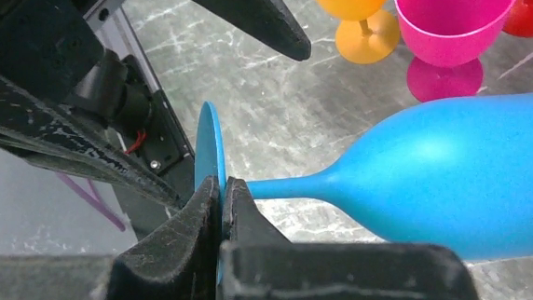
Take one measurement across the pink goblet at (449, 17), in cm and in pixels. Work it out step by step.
Real size ≈ 7.8 cm
Edges: (399, 24), (509, 9)
Size in the image = √((509 - 399)² + (24 - 9)²) = 111 px
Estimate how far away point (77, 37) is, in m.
0.165
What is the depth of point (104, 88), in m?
0.461
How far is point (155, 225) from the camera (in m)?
0.522
